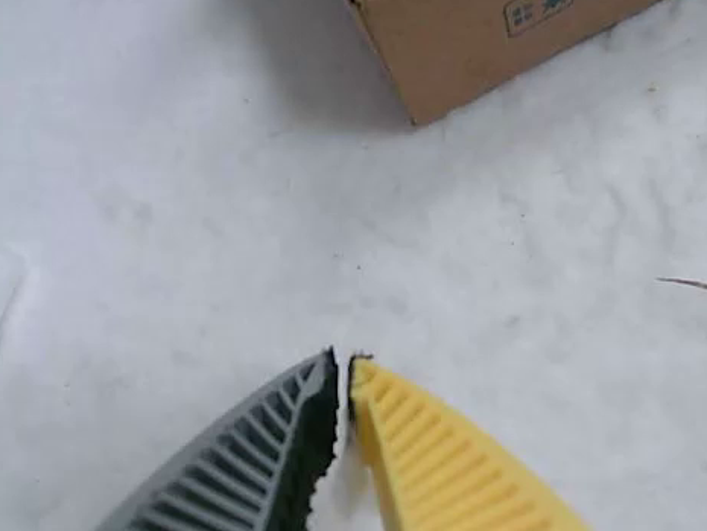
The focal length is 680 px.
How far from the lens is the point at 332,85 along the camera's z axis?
207 millimetres

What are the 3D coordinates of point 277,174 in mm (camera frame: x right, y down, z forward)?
(-22, -27, 202)

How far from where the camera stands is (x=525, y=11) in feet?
0.533

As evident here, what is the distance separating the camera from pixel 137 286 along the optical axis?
206mm

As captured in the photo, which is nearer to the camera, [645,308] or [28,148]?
[645,308]

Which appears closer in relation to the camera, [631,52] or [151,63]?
[631,52]

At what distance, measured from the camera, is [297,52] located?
0.216 m

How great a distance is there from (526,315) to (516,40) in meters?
0.069

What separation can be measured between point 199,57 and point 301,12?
0.038m

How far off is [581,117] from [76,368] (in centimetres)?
15.7

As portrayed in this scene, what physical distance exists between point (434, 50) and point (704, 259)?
78 millimetres

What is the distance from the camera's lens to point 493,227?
172 mm

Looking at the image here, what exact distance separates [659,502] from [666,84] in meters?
0.100

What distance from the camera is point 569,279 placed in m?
0.161

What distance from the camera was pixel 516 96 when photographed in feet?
0.602

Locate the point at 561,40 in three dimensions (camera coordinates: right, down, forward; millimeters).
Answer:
(54, -59, 177)

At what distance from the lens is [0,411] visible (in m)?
0.207

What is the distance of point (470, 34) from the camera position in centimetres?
16.2

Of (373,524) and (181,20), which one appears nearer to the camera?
(373,524)

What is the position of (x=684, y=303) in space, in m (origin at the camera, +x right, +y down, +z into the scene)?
(0.073, 0.008, 0.150)

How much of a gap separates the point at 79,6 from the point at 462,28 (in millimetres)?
170
